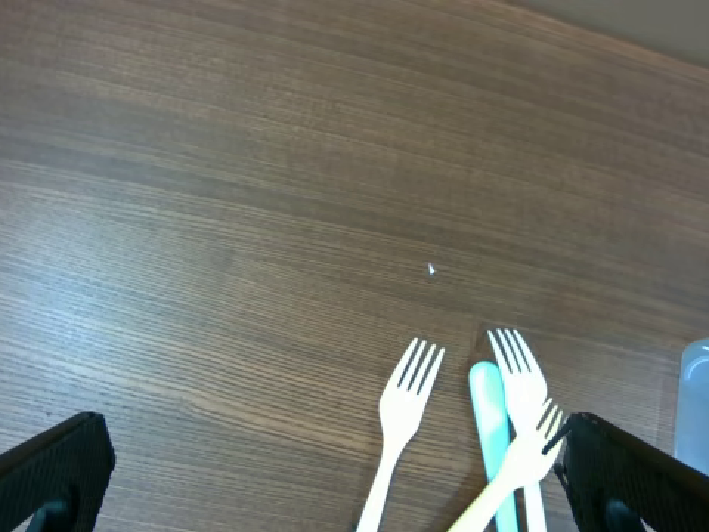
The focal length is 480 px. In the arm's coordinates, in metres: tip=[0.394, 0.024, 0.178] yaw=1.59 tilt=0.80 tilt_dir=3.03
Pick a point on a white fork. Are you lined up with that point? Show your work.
White fork: at (406, 392)
Spot straight below the gripper: (291, 434)
Gap right in the picture ≈ 0.067 m
Gap up in the picture ≈ 0.025 m
Picture right, in the arm's axes = (cos(yaw), sin(yaw)) = (cos(1.59), sin(1.59)) = (-0.019, 1.000)
Picture up, in the arm's axes = (-sin(yaw), cos(yaw)) = (-1.000, -0.019)
Move = gap right · picture right + gap up · picture up = 0.067 · (-0.019, 1.000) + 0.025 · (-1.000, -0.019) = (-0.026, 0.067) m
New position = tip + move = (0.394, 0.024) + (-0.026, 0.067) = (0.368, 0.091) m
Length of the move = √((-0.026)² + 0.067²) = 0.072 m
Lined up (within 0.02 m)? 0.072 ≥ 0.02, so no
